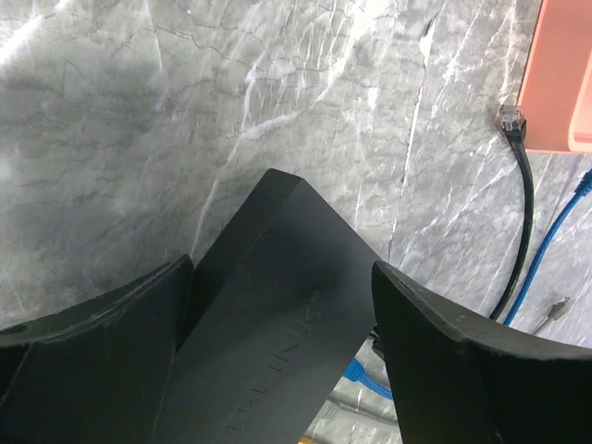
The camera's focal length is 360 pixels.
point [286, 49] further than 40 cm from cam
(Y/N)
N

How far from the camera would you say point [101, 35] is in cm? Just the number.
11.4

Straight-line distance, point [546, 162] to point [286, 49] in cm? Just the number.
29.2

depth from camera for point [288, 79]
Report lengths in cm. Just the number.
15.6

